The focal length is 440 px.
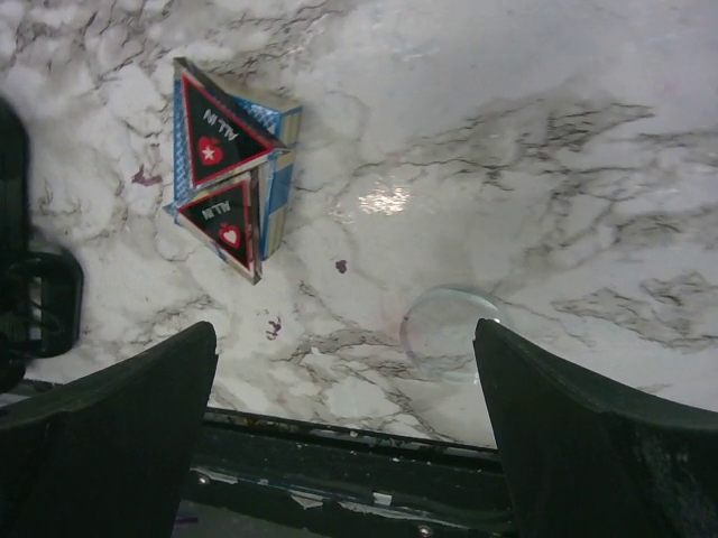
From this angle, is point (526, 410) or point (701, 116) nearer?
point (526, 410)

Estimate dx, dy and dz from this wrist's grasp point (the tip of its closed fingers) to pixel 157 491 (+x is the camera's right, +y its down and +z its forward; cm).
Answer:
(-4.3, 3.3, -4.5)

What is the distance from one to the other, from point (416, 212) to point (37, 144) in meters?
0.283

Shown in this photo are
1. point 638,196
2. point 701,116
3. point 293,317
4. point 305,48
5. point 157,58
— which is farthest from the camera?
point 293,317

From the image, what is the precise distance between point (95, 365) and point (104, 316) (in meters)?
0.082

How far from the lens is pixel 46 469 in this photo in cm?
6.9

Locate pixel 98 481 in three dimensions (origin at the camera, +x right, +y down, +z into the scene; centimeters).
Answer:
(-5.0, 3.9, 8.2)

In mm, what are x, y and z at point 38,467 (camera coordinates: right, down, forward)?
(-50, 30, 67)

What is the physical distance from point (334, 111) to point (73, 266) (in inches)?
10.65

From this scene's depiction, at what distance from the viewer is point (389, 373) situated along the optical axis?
0.974ft

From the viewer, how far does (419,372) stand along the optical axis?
0.939 feet

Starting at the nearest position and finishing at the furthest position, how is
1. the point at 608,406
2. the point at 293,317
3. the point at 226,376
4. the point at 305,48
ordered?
1. the point at 608,406
2. the point at 305,48
3. the point at 293,317
4. the point at 226,376

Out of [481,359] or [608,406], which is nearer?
[608,406]

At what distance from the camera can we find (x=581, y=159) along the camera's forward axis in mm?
193

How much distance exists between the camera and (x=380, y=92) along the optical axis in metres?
0.211

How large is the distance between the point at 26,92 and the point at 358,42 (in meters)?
0.244

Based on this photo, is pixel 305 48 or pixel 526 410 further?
pixel 305 48

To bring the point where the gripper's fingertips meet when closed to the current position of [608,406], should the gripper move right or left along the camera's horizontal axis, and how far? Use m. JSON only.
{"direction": "right", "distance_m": 0.048}

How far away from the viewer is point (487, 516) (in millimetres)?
329

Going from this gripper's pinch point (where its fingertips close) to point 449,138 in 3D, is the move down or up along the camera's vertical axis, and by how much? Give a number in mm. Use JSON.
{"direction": "up", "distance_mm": 83}

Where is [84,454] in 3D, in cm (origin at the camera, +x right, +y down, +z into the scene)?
(-5.0, 3.3, 7.8)

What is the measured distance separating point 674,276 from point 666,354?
0.045 metres

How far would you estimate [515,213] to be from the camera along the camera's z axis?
0.215 metres

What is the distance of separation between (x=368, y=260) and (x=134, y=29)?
0.607 ft

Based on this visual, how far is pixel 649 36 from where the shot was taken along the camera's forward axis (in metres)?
0.165

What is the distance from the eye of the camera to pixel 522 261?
225 millimetres

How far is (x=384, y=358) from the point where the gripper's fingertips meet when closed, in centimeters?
14.9
